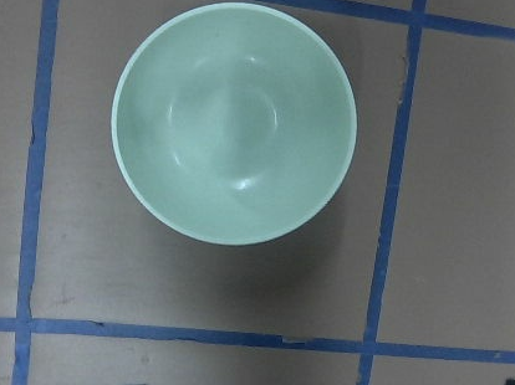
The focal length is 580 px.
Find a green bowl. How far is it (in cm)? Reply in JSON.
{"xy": [234, 124], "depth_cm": 38.6}
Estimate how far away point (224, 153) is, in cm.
38.8
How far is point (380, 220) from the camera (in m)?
0.42
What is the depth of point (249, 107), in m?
0.39
